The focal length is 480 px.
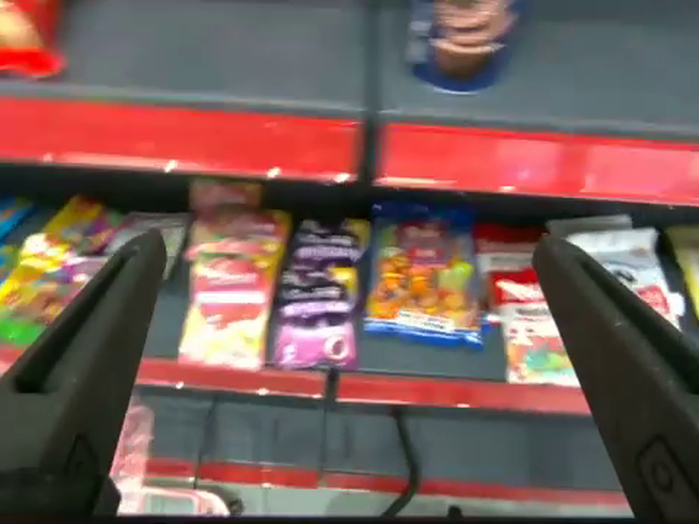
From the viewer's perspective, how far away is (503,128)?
298mm

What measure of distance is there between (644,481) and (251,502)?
1.038 m

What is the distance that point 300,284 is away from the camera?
693 mm

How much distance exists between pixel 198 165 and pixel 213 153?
0.51 inches

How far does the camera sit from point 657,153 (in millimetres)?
304

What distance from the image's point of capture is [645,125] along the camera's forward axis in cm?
30.2

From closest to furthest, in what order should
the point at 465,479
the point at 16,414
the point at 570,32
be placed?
the point at 16,414 → the point at 570,32 → the point at 465,479

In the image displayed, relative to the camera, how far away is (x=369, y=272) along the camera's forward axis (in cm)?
70.8

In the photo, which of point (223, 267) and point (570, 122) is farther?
point (223, 267)

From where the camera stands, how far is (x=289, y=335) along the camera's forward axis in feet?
2.109

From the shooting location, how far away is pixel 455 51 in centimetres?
30.1

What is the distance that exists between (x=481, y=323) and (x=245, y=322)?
32.7cm

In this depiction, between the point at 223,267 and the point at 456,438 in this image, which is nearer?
the point at 223,267

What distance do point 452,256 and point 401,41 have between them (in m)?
0.408

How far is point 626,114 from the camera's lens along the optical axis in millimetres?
308

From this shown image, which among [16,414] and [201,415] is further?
[201,415]

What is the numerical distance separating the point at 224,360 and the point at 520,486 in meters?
0.691

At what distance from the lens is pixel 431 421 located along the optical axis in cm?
101.5

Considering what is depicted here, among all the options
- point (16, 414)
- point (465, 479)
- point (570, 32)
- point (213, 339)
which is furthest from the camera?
point (465, 479)

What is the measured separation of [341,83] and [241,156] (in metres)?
0.083

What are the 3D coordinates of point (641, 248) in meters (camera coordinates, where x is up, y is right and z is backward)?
(0.020, 0.436, -0.741)

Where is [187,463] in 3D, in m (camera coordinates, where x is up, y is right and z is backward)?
(-0.401, -0.321, -0.914)

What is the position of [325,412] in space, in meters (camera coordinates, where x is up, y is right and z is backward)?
(-0.320, -0.051, -0.999)
